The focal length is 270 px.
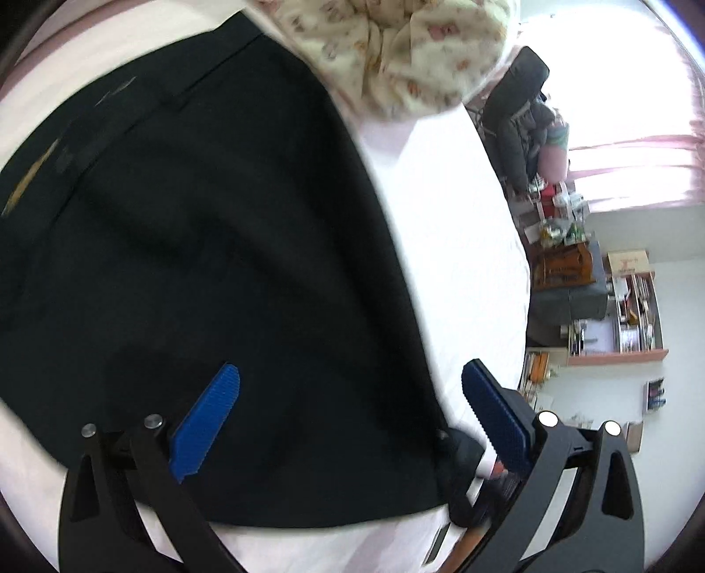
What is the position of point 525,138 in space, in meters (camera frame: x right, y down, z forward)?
(0.979, -0.838, 1.066)

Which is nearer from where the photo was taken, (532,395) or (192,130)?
(192,130)

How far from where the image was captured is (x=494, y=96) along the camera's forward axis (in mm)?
1101

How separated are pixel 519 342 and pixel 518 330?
0.201ft

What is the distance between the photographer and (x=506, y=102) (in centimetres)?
97.5

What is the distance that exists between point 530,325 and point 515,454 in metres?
2.637

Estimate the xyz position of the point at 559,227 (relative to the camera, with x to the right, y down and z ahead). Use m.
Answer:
(1.731, -0.520, 1.652)

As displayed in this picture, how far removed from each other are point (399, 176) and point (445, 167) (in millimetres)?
227

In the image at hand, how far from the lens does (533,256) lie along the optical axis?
193.7cm

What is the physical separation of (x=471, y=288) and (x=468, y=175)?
349mm

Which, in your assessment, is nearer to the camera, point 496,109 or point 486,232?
point 486,232

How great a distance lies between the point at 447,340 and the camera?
19.68 inches

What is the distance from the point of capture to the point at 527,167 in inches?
48.78

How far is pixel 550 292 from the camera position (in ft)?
5.435

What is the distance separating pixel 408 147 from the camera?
45.8 cm

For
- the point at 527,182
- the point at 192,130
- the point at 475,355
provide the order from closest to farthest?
the point at 192,130 → the point at 475,355 → the point at 527,182

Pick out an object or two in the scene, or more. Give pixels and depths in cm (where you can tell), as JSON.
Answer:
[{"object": "pants", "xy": [198, 265]}, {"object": "sheet", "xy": [463, 229], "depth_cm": 59.5}, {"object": "quilt", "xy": [397, 53]}, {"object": "pink curtain", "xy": [639, 146]}]

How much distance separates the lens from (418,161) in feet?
1.559
